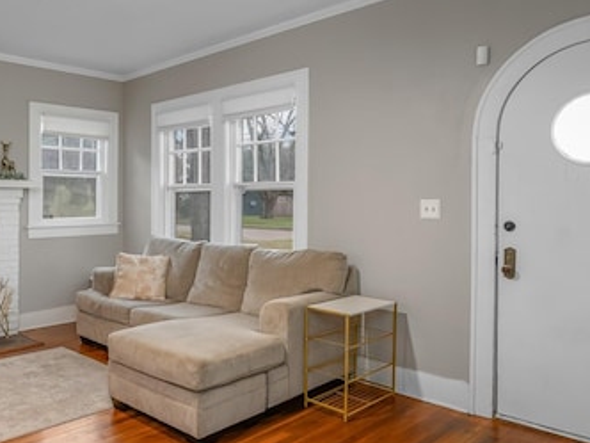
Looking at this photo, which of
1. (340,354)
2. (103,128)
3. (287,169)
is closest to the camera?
(340,354)

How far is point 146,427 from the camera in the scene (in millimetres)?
2838

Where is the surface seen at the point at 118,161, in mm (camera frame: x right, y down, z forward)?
(-1990, -680, 5602)

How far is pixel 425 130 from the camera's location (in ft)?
11.7

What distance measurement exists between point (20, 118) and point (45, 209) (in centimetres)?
94

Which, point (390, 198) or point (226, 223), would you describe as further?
point (226, 223)

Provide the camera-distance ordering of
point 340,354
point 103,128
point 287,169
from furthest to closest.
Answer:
point 103,128, point 287,169, point 340,354

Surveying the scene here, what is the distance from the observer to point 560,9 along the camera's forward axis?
312 centimetres

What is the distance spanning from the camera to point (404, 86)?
3641 mm

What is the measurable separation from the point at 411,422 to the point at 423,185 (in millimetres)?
1441

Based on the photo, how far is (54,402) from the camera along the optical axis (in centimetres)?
305

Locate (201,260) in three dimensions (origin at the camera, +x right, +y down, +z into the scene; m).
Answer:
(-0.80, 0.33, 4.32)

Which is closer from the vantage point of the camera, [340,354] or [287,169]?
[340,354]

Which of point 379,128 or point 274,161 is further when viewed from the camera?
point 274,161

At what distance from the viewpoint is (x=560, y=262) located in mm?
3164

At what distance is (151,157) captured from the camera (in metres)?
5.30

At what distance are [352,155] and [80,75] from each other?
10.4ft

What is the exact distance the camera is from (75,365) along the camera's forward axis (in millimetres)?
3774

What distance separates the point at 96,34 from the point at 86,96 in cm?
126

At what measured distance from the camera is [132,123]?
5528 mm

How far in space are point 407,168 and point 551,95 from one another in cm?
87

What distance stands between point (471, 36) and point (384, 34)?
0.58 meters

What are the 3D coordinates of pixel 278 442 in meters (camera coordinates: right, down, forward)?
(-0.11, 1.17, 2.82)
